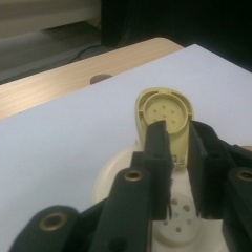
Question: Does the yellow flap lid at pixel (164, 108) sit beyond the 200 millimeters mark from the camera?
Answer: nope

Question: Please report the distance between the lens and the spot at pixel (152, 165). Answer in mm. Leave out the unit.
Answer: 76

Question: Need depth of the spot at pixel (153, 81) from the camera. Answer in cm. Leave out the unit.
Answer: 39.5

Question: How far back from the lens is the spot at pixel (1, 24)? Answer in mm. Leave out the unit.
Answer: 1321

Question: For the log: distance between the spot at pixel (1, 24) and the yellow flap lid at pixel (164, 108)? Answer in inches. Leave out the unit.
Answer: 58.0

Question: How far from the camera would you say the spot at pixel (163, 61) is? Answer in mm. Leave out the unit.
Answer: 450

